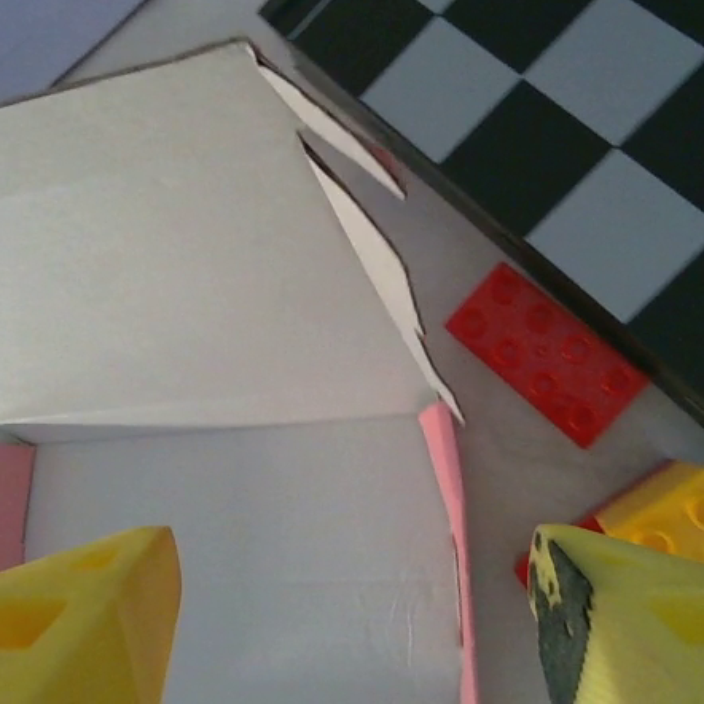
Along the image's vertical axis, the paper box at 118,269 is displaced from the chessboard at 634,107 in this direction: down.
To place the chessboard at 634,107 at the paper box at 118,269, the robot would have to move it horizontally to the left in the image.
